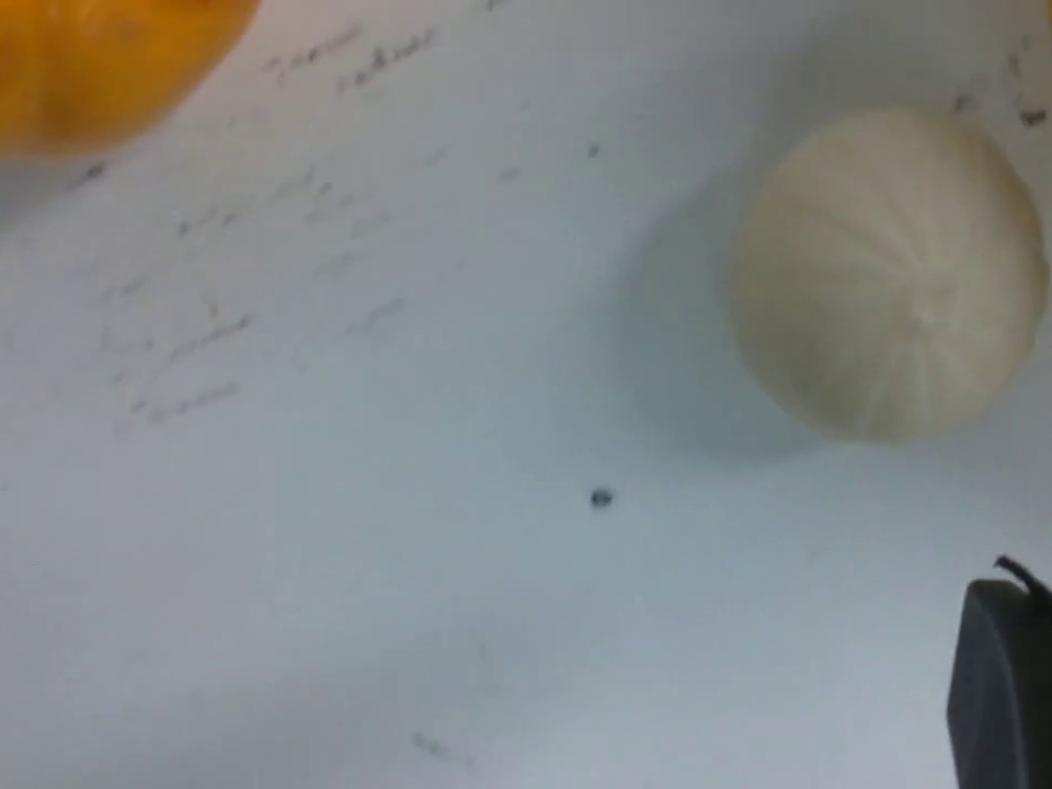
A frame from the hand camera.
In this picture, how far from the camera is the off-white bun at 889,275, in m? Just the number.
0.147
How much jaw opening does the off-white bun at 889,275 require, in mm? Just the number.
50
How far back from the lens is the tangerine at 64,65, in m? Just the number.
0.127
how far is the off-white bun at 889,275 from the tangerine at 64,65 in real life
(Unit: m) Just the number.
0.115
